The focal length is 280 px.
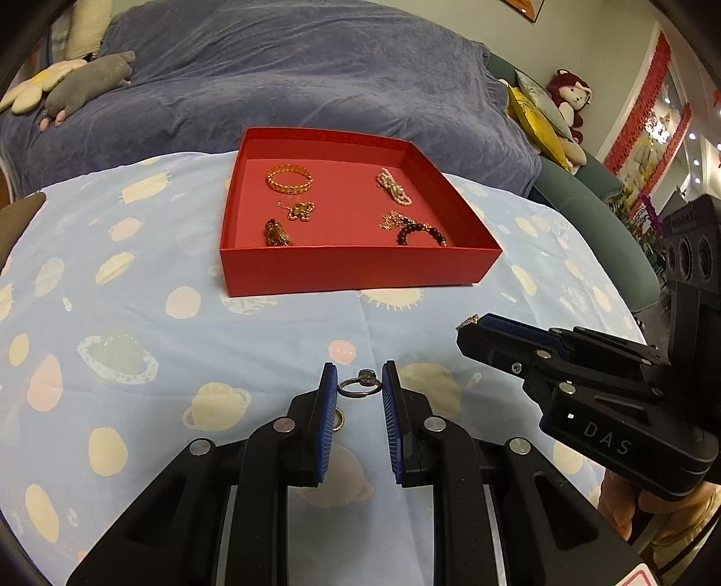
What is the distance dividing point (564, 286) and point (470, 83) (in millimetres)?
1287

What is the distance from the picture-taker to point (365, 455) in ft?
0.51

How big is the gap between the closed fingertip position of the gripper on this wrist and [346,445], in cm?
5.8

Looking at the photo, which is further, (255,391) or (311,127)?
(311,127)

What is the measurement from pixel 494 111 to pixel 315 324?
1432 mm

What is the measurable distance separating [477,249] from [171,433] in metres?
0.27

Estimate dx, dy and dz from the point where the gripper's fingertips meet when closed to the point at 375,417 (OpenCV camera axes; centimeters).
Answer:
(0.9, 3.9, 4.1)

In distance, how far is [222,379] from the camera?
158 millimetres

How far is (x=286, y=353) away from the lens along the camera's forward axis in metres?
0.18

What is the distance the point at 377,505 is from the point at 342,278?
0.16 m

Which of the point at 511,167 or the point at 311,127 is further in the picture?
the point at 511,167

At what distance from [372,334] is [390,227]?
13.7cm

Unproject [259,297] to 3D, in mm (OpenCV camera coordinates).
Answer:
(-78, -4, 204)

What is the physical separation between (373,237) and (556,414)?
238 mm

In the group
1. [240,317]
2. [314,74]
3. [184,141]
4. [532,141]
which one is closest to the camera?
[240,317]

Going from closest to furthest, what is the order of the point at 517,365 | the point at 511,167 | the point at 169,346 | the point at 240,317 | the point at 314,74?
the point at 517,365
the point at 169,346
the point at 240,317
the point at 314,74
the point at 511,167

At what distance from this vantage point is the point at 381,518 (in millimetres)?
130

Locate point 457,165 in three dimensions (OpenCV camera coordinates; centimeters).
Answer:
(34.0, -49.1, 87.0)

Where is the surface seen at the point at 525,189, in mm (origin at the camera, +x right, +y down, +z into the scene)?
(725, -501, 1013)

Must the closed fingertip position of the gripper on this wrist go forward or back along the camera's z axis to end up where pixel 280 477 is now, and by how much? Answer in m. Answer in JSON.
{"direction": "back", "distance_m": 0.069}

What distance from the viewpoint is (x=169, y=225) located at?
219mm

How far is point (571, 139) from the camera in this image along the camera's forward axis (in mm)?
1161

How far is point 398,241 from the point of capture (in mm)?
284

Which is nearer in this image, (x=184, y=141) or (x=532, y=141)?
(x=184, y=141)

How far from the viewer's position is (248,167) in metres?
0.31

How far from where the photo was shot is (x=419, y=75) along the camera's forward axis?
92.5cm

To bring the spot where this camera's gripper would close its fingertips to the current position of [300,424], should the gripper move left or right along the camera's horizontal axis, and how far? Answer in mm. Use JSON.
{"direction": "left", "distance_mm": 19}
